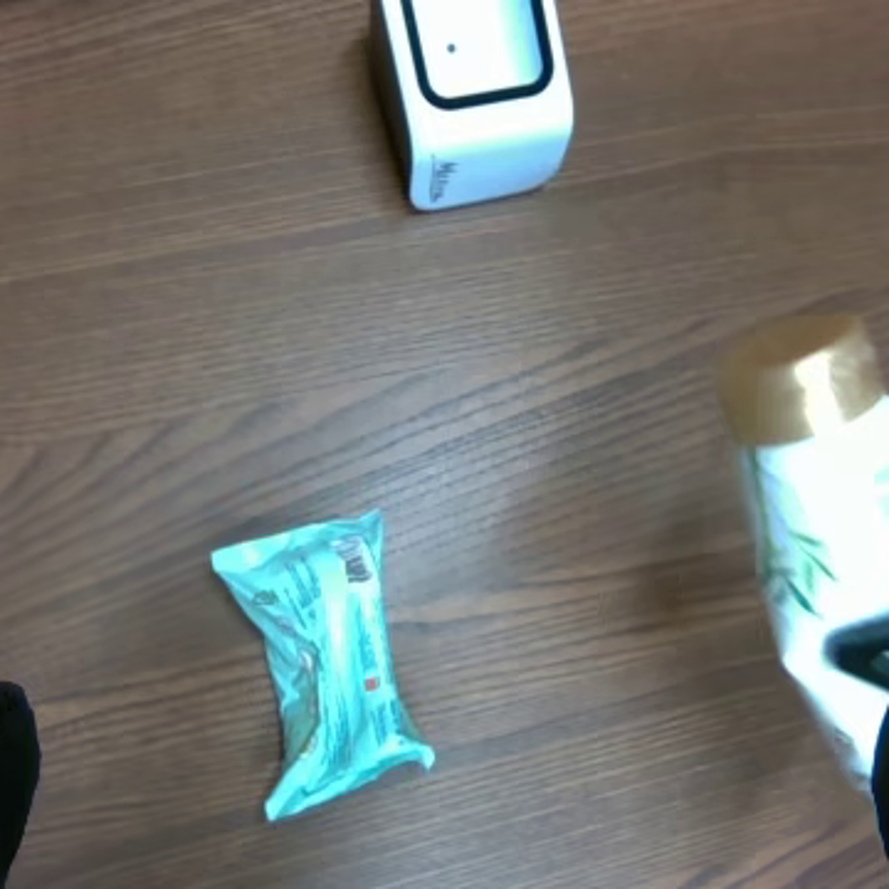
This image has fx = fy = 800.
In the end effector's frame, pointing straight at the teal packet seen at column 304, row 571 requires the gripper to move down.
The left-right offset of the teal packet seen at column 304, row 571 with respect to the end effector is 6.5 centimeters to the left.
